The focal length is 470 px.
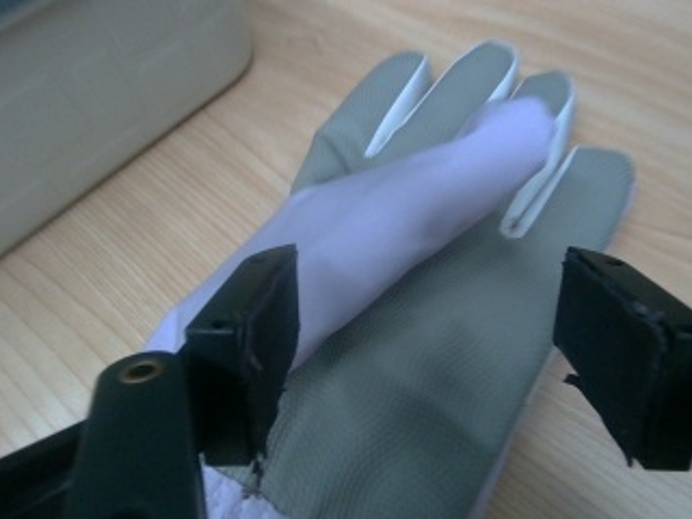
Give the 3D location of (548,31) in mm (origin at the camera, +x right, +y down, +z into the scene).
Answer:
(99, -112, 222)

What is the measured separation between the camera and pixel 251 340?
69 millimetres

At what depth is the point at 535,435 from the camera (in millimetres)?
137

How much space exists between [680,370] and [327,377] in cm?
8.5

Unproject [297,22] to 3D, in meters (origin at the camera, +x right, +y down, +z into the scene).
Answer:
(-0.025, -0.124, 0.247)

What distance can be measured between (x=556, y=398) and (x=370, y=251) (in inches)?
3.07

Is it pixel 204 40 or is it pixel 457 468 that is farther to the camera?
pixel 204 40

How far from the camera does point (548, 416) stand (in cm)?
13.9

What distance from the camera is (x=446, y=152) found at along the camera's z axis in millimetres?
121

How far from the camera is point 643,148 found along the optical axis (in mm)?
182

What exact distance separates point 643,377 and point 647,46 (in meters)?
0.209

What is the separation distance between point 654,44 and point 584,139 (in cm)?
7.3

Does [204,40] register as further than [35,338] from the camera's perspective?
Yes

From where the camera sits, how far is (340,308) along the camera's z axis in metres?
0.104

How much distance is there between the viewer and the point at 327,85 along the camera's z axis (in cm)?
22.1

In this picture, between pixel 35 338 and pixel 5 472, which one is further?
pixel 35 338

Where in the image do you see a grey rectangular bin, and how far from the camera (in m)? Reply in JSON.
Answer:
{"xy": [65, 107], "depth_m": 0.174}

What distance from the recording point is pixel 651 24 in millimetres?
216
